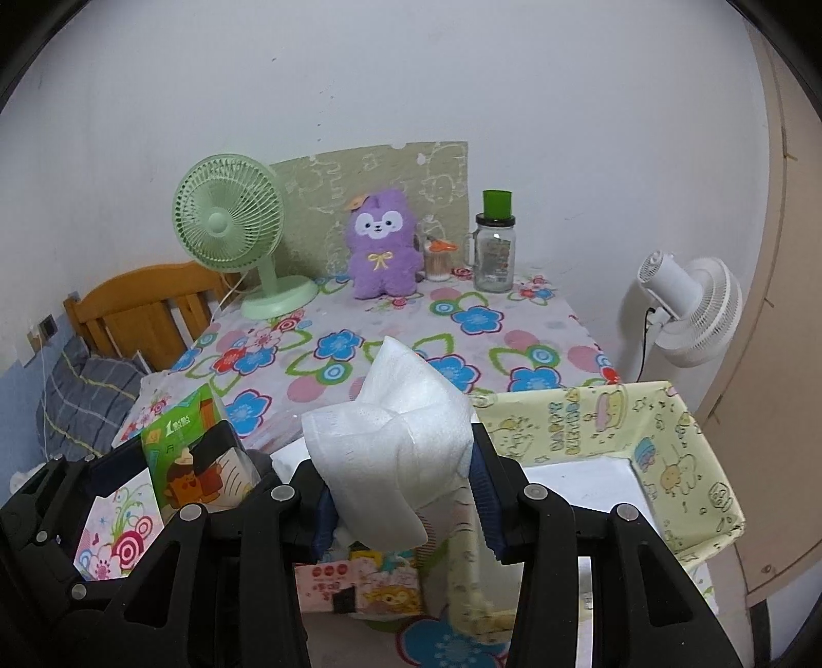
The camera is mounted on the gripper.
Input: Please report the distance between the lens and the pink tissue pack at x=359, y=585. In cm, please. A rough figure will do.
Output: 17
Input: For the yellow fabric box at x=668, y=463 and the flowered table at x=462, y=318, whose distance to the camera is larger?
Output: flowered table
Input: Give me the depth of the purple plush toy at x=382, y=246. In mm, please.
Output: 553
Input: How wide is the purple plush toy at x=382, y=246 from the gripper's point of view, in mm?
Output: 123
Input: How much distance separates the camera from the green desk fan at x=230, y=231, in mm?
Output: 426
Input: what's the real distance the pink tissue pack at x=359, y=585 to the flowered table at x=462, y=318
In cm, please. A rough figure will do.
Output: 41
